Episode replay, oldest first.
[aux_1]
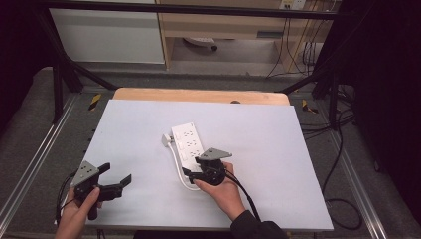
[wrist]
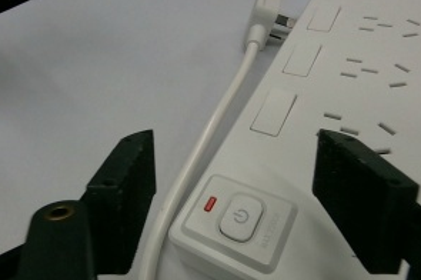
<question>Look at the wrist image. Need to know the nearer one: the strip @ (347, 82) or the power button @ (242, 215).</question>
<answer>The power button.</answer>
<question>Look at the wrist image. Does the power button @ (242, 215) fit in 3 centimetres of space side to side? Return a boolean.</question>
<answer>True</answer>
